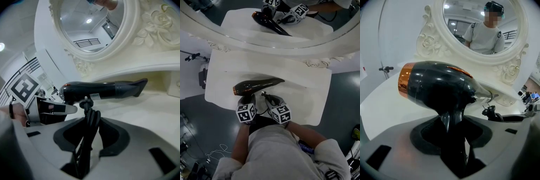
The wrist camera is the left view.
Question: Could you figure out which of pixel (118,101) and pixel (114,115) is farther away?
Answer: pixel (118,101)

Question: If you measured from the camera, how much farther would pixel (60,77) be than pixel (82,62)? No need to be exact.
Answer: 626 mm

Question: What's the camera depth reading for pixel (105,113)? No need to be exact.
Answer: 161 mm

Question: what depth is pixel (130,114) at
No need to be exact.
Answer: 109 mm

